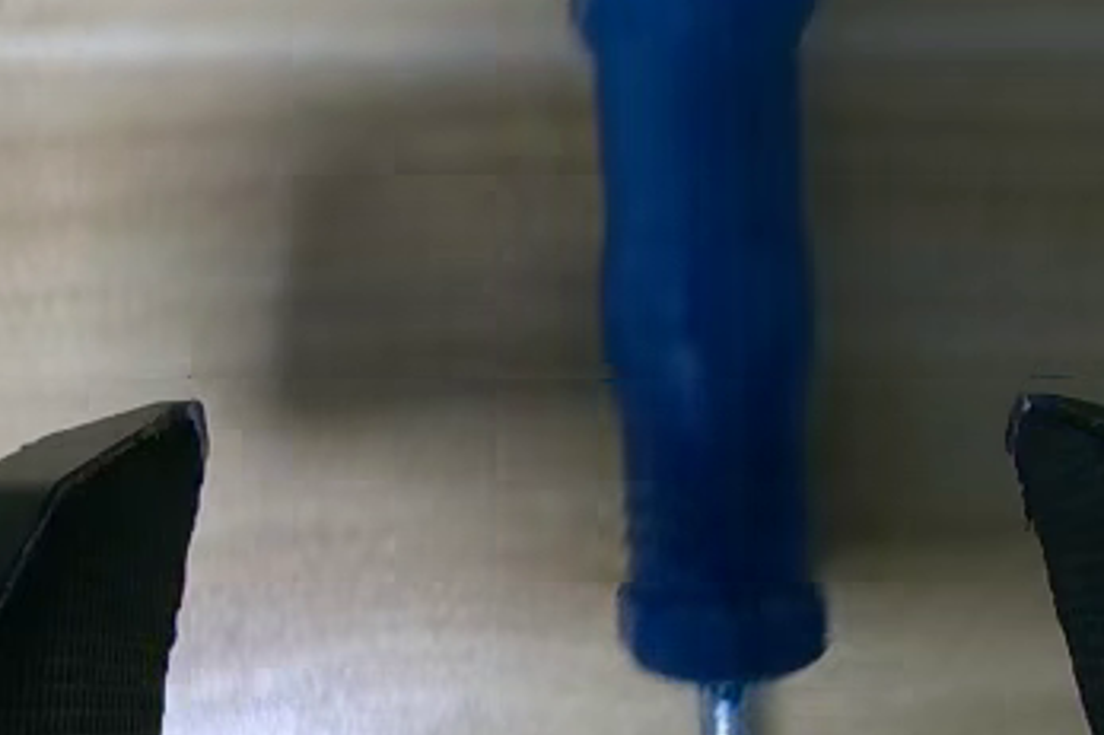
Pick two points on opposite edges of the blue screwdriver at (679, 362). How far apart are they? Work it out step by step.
True span ≈ 1.8 cm
Opposite edges: (608, 364), (808, 361)
Span in pixels = √((808 − 608)² + (364 − 361)²) = 200 px
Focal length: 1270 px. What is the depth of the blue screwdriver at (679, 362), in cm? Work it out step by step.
Distance from the camera = focal length × true span / span in pixels = 1270 × 1.8 / 200 = 11.4 cm
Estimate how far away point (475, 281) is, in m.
0.124
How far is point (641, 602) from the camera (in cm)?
11.0
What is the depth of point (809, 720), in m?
0.121
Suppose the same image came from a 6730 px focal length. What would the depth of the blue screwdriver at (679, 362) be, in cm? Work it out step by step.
Distance from the camera = focal length × true span / span in pixels = 6730 × 1.8 / 200 = 60.6 cm
